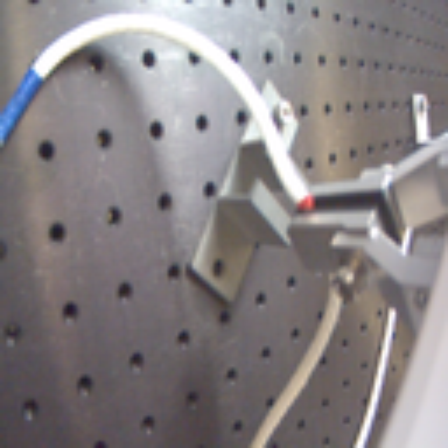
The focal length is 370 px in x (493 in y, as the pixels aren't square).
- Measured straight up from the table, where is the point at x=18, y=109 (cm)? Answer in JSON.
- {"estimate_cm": 0.0}
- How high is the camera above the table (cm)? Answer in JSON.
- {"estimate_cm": 14.5}
